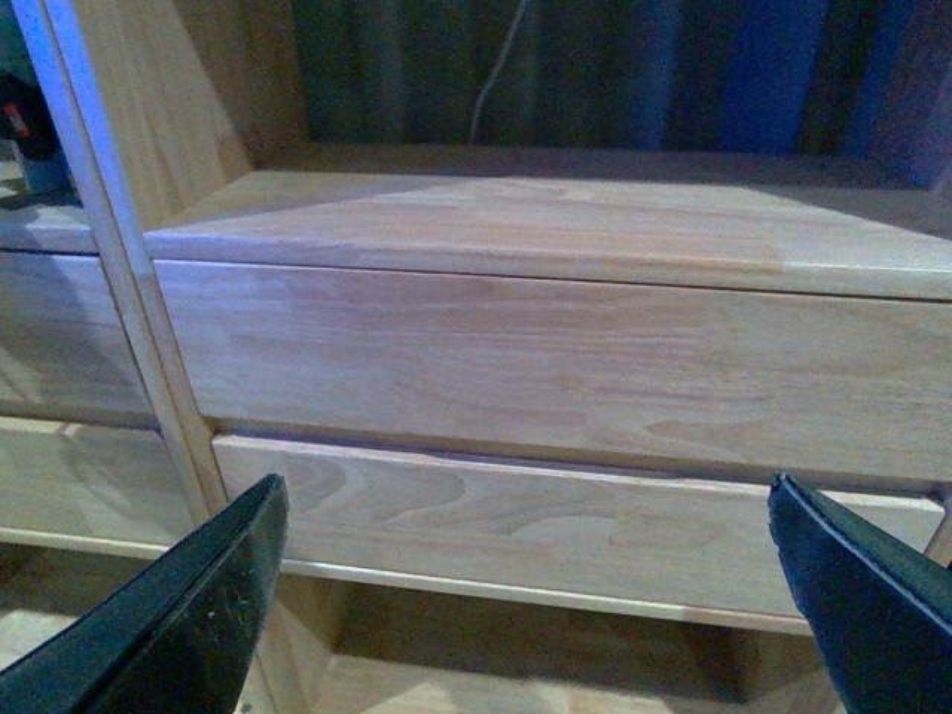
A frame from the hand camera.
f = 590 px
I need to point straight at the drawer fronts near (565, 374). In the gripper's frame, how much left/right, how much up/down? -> right 5.0cm, down 12.9cm
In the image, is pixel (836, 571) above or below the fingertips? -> below
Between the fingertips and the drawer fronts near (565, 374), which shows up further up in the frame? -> the drawer fronts near (565, 374)
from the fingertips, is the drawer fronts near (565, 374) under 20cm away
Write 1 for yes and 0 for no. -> 0
